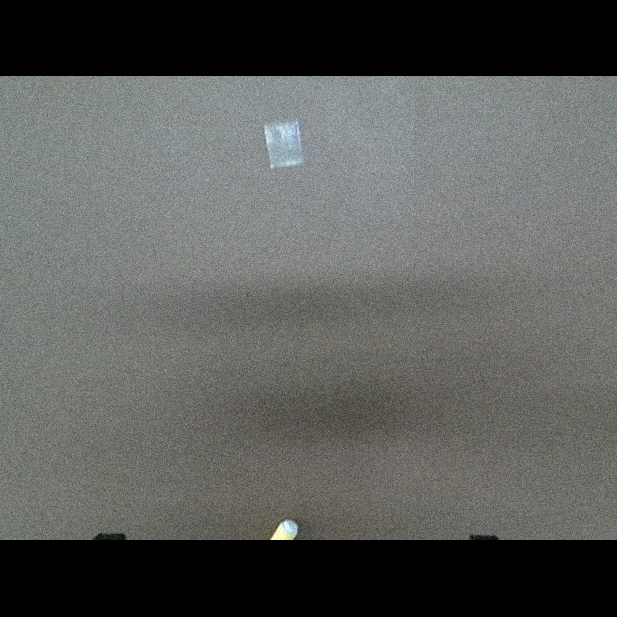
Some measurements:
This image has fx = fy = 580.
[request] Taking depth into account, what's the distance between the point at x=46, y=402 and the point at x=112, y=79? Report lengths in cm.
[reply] 24.6
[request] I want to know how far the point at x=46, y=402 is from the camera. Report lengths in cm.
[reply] 45.6
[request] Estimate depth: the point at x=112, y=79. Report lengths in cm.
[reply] 40.7
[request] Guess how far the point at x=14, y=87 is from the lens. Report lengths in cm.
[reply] 41.1
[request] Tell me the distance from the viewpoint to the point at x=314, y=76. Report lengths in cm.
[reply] 40.1
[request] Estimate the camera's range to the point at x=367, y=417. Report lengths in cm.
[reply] 44.6
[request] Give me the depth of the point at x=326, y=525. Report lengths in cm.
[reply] 46.6
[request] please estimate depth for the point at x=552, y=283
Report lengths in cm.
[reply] 42.0
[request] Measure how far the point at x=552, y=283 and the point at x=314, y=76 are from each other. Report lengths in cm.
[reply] 22.7
